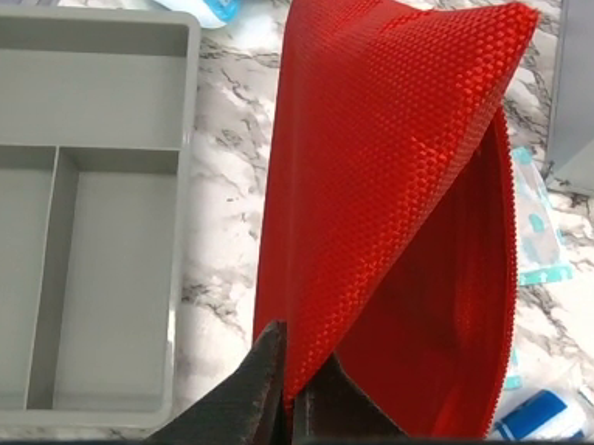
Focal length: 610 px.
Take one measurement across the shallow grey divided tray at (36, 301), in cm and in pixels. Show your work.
Actual span ≈ 23.8 cm
Edges: (21, 425), (53, 8)
Span in pixels = √((53 − 21)² + (425 − 8)²) = 418 px
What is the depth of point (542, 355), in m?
0.355
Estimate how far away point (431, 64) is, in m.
0.093
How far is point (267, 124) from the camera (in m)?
0.380
